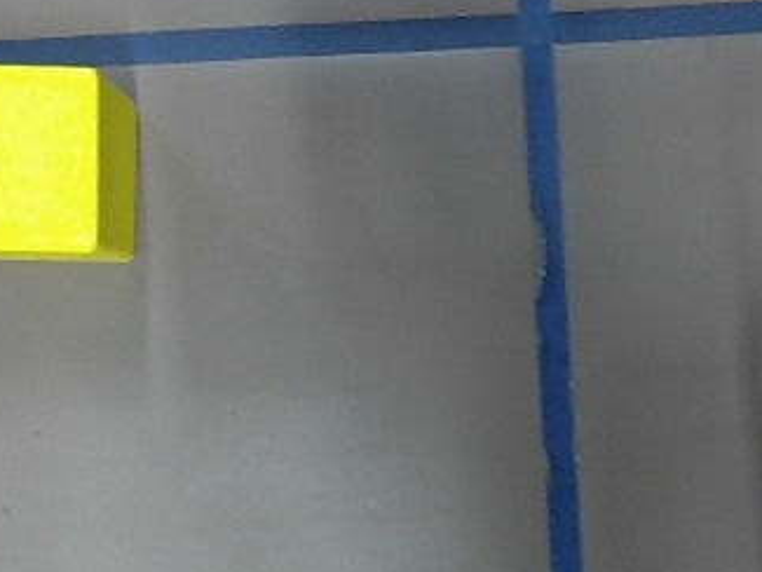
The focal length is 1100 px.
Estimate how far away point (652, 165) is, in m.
0.35
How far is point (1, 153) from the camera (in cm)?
29.1
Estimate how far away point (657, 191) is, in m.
0.35
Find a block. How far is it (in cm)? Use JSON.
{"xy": [26, 146], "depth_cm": 29.1}
